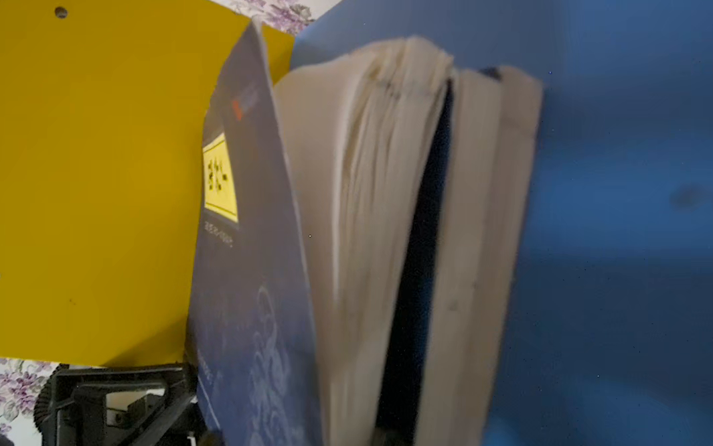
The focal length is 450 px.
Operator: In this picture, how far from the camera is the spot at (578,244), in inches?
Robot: 4.0 inches
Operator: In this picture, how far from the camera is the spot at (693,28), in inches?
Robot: 3.6 inches
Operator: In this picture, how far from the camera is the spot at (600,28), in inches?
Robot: 4.1 inches
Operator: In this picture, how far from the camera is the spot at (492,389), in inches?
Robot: 4.4 inches
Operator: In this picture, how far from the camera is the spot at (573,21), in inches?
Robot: 4.4 inches
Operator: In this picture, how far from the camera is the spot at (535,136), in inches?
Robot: 4.5 inches
